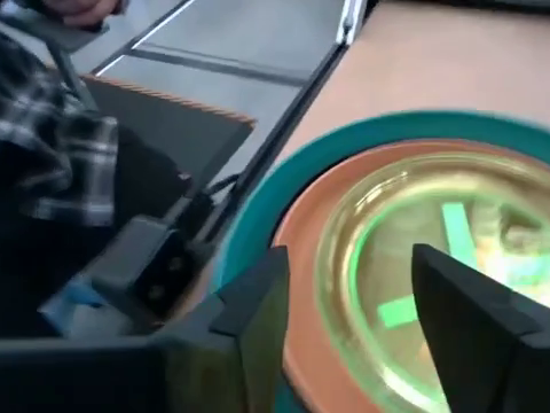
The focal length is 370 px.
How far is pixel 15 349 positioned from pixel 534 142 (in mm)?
250

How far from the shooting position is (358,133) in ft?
0.757

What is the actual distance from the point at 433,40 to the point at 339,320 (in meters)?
0.324

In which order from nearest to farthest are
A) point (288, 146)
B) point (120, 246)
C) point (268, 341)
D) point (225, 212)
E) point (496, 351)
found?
point (496, 351) → point (268, 341) → point (120, 246) → point (225, 212) → point (288, 146)

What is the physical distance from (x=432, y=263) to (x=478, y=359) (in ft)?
0.086

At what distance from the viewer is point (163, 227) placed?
19.4 centimetres

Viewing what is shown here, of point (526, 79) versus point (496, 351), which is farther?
point (526, 79)

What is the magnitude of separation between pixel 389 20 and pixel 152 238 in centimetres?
35.6

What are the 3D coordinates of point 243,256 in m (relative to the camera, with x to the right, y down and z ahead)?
(-0.015, 0.025, 0.189)

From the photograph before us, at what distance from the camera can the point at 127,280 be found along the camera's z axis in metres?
0.174

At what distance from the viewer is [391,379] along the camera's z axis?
0.483 ft

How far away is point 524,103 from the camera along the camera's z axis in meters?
0.288

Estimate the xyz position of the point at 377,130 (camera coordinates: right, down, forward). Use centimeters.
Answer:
(6.5, -4.8, 23.2)

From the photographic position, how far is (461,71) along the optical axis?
326 mm

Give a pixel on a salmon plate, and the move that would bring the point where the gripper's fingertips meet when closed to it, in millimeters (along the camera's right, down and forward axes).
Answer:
(312, 230), offset (-2, -7, 88)

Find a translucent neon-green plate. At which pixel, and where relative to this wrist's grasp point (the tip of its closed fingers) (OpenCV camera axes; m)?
(484, 247), offset (0.088, 0.002, 0.079)

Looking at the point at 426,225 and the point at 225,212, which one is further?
the point at 225,212

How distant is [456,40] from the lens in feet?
1.179

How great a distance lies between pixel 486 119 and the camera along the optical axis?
219 millimetres
